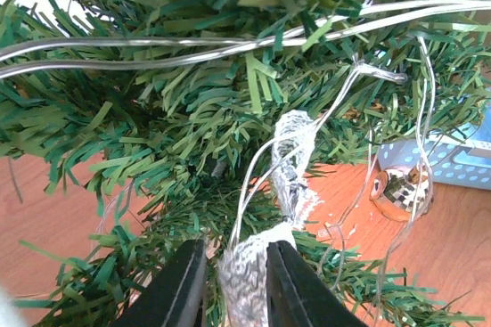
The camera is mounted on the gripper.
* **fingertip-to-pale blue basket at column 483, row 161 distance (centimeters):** 39
